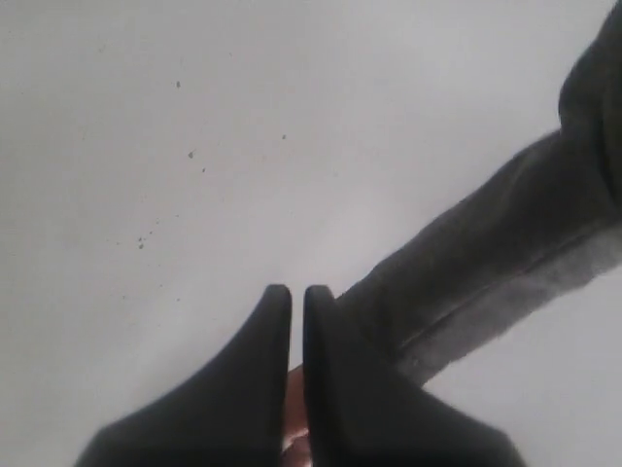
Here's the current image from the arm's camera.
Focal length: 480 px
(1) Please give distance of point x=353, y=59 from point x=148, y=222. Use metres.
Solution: It comes to 0.308 metres.
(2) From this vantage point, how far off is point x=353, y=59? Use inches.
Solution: Close to 22.3 inches.
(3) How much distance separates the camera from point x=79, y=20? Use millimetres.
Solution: Point x=79, y=20 sits about 522 millimetres away.
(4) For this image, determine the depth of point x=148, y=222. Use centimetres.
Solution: The camera is 56.2 centimetres from point x=148, y=222.
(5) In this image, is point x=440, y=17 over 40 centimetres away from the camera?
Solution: yes
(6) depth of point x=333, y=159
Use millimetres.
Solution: I'd say 581 millimetres.
